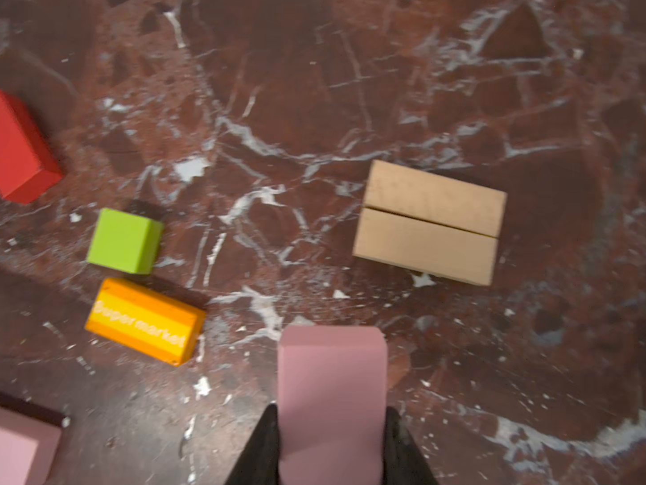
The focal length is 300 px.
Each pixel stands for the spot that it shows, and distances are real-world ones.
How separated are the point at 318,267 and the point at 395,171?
0.226 feet

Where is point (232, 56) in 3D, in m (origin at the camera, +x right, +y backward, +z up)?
(-0.059, -0.200, 0.114)

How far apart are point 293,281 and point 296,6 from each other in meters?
0.169

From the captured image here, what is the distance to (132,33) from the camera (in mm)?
206

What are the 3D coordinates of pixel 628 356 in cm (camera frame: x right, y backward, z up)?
(17.4, -16.8, -6.1)

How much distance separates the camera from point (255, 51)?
20.0 centimetres

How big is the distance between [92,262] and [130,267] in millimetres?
23

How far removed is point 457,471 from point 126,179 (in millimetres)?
256

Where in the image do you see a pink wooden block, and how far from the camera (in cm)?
(331, 371), 8.0 cm

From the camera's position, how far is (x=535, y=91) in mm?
188

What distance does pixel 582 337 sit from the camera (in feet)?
0.559

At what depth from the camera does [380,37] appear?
0.646ft

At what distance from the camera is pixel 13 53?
0.685 feet

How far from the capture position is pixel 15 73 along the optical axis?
207 mm

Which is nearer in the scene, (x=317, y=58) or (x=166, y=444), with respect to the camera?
(x=166, y=444)

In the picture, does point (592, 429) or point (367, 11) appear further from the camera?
point (367, 11)

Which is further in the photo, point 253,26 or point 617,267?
point 253,26

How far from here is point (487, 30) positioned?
194 millimetres
